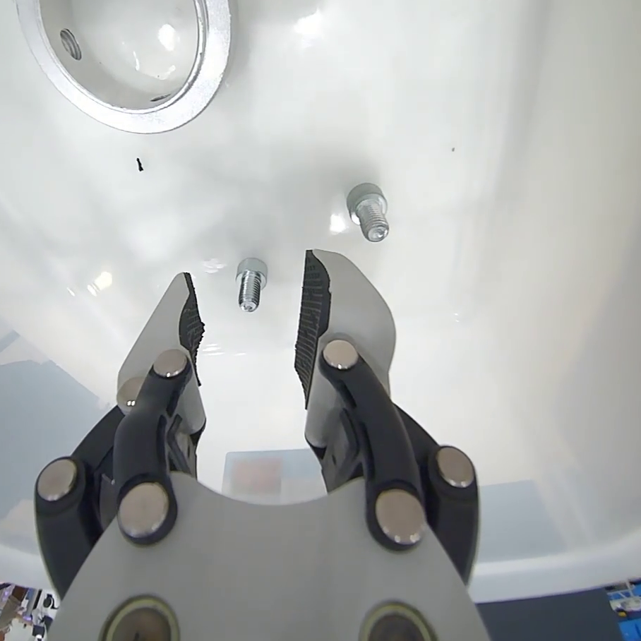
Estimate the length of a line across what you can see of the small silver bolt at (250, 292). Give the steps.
Actual span ≈ 2.2 cm
Opposite edges: (249, 312), (252, 258)
Span in the image = √((252 - 249)² + (312 - 258)²) = 54 px
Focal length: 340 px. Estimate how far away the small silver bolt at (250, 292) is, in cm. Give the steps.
Depth = focal length × actual span / span in the image = 340 × 2.2 / 54 = 13.9 cm
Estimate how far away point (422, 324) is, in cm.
15.7
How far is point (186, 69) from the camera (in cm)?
9.1
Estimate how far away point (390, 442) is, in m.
0.068
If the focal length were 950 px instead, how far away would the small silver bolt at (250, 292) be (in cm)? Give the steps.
Depth = focal length × actual span / span in the image = 950 × 2.2 / 54 = 38.7 cm
